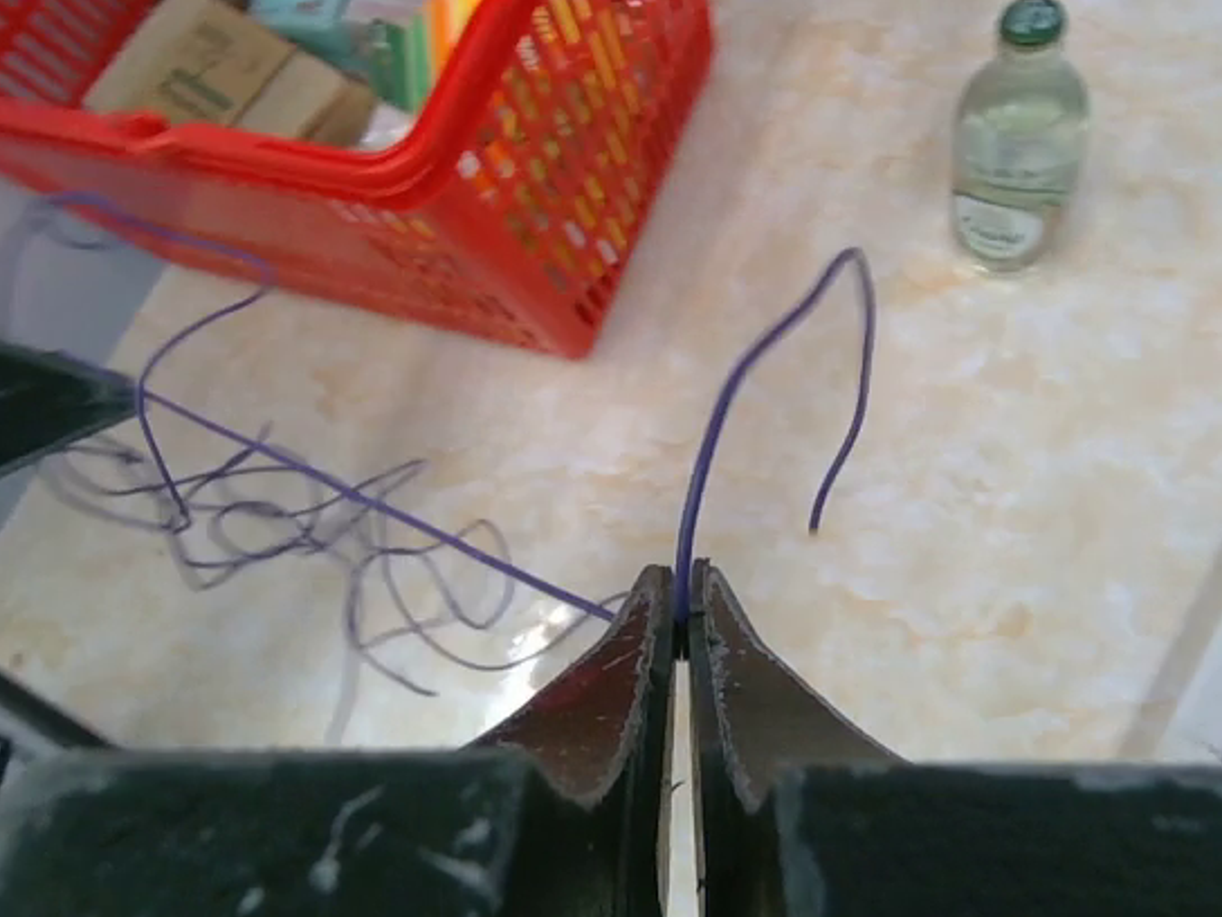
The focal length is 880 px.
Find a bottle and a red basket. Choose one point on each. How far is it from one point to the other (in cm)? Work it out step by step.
Bottle: pixel (1020, 120), depth ≈ 40.8 cm
Red basket: pixel (497, 221), depth ≈ 40.6 cm
Gap across the image ≈ 24.8 cm
Depth gap = 40.8 - 40.6 = 0.2 cm
Distance = sqrt(gap across the image^2 + depth gap^2) = sqrt(24.8^2 + 0.2^2) = 24.8 cm
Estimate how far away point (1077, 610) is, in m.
0.44
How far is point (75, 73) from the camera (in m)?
0.59
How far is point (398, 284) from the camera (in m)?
0.51
